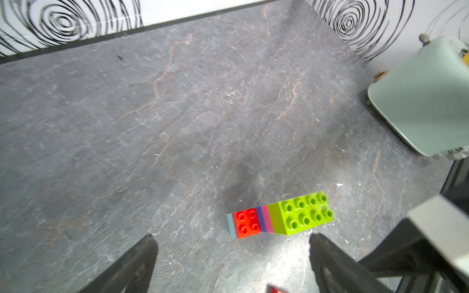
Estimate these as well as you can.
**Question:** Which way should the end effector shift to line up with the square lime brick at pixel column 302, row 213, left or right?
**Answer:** Confirmed: right.

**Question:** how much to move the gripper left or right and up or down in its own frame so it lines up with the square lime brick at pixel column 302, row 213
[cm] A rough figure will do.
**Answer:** Shift 8 cm right and 5 cm down.

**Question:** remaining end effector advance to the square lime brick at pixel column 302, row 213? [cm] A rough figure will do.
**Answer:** Approx. 7 cm.

